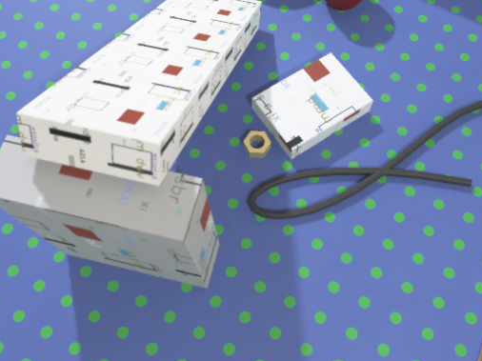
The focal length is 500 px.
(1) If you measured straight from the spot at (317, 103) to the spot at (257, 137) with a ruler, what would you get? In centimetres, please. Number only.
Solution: 5.6
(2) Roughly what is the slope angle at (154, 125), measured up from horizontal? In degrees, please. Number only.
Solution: 33
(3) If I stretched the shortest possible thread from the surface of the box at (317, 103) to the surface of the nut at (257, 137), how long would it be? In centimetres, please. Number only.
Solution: 0.7
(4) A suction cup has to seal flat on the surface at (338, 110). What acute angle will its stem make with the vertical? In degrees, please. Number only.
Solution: 0
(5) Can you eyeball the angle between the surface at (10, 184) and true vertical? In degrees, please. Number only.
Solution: 90
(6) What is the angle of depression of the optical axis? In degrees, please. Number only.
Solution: 68
